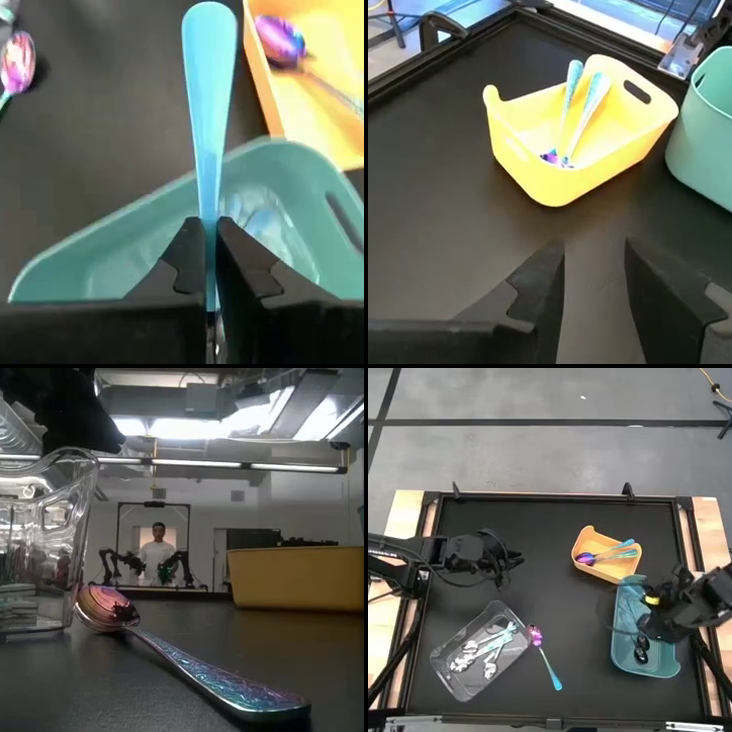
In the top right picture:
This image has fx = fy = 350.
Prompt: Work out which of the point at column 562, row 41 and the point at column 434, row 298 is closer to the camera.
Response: the point at column 434, row 298

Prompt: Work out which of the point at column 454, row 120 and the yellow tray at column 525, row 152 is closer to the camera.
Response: the yellow tray at column 525, row 152

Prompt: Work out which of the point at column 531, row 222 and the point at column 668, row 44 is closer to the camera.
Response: the point at column 531, row 222

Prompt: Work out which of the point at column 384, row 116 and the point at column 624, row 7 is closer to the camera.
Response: the point at column 384, row 116

